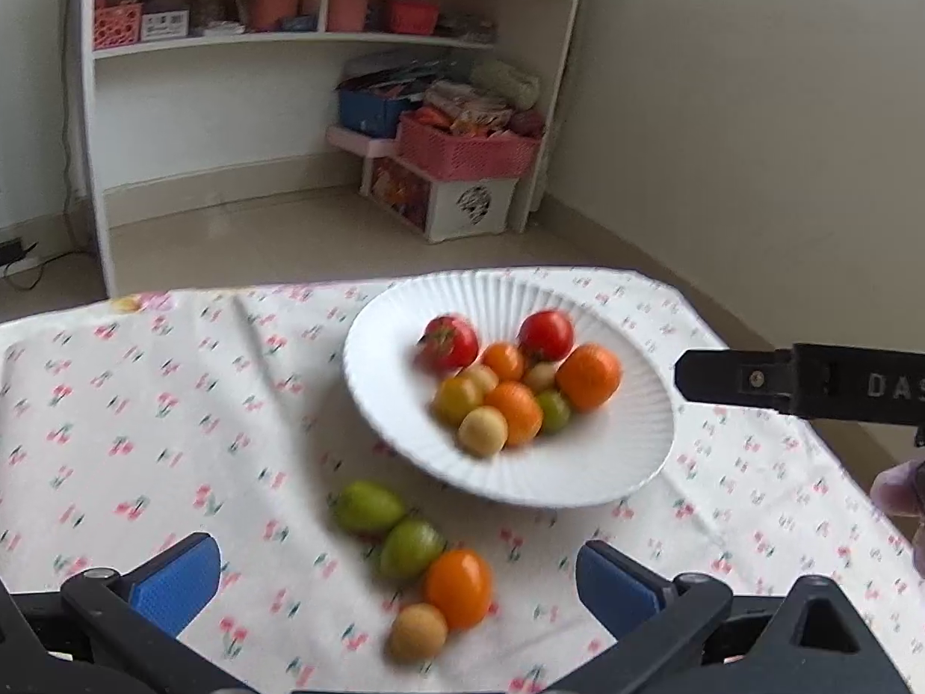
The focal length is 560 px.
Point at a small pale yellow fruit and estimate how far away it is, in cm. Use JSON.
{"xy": [418, 633], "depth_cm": 23.1}
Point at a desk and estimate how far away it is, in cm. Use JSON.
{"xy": [42, 441], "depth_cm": 28.8}
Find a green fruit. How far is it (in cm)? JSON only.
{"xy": [369, 508], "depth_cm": 27.3}
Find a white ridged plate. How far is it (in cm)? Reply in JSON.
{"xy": [565, 478], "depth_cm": 29.5}
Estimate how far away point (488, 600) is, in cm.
24.5
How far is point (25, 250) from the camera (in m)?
0.970
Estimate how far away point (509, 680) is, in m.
0.235
